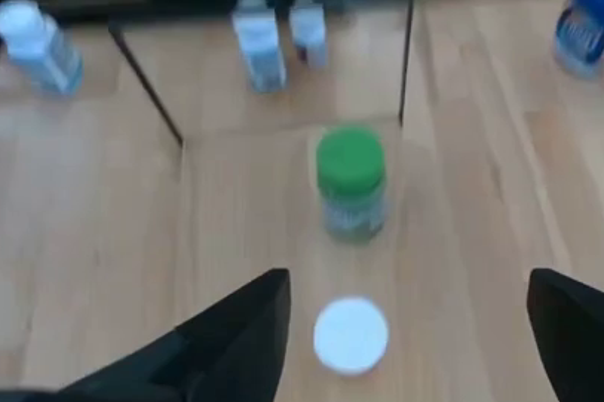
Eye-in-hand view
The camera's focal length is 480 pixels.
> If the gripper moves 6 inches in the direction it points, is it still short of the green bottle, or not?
yes
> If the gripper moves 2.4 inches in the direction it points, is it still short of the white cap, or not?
yes
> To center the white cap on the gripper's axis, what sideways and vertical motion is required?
0.9 inches to the left / 4.6 inches down
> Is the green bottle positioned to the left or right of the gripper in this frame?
left
